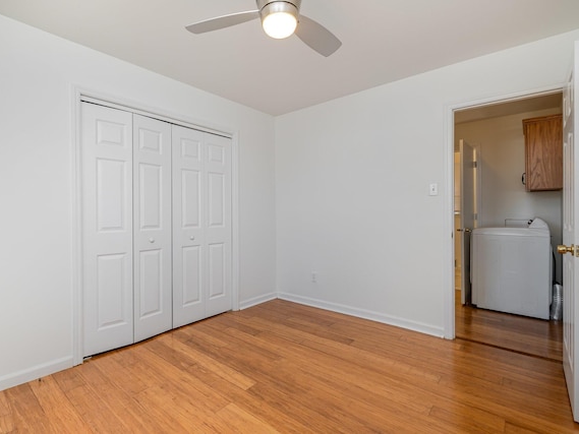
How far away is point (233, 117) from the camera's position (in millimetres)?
3376

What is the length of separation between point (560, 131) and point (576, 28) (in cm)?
143

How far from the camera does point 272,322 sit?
3.03 m

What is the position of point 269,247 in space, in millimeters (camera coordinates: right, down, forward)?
(-273, 395, 3859)

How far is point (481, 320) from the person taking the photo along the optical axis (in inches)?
125

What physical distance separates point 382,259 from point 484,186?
6.75ft

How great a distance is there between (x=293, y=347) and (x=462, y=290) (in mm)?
2444

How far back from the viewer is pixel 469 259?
3.85m

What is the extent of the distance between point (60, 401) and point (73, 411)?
0.52ft

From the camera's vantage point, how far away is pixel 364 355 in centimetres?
235

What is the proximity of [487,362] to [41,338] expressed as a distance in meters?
3.20

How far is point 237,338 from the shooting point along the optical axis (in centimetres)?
264

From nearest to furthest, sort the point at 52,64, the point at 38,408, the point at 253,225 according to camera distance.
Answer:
the point at 38,408
the point at 52,64
the point at 253,225

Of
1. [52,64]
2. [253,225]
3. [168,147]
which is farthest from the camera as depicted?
[253,225]

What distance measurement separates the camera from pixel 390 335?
8.96 feet

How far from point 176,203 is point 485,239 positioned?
343cm

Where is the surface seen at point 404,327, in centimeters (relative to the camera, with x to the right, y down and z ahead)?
(110, 106, 290)

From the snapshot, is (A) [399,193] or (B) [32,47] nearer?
(B) [32,47]

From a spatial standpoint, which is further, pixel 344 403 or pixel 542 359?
pixel 542 359

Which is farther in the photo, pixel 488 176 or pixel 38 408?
pixel 488 176

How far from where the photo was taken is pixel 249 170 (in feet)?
11.8

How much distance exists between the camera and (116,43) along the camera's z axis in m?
2.16

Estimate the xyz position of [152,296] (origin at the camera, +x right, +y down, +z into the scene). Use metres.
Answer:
(-1.25, 0.72, 2.65)
